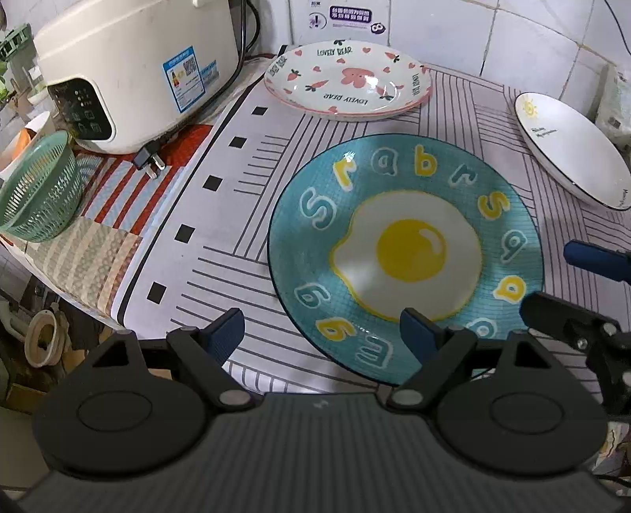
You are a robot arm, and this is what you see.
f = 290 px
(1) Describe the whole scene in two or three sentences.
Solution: A kitchen counter against a white tiled wall is covered with a white cloth printed with black lines and squares. A round teal piece with a fried egg design and letters lies on it, with two white decorated dishes behind and a white appliance at the upper left. Black gripper parts are visible along the bottom and right side of the view.
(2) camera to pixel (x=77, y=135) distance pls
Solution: 25 centimetres.
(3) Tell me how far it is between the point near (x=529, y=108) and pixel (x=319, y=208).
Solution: 32 centimetres.
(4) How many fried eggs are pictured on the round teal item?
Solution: There is one fried egg pictured on it.
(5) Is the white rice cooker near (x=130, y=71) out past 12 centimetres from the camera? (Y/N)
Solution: Y.
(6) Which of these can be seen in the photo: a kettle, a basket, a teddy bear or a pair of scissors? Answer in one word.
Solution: Basket
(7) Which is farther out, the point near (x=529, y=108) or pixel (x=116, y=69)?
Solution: The point near (x=529, y=108).
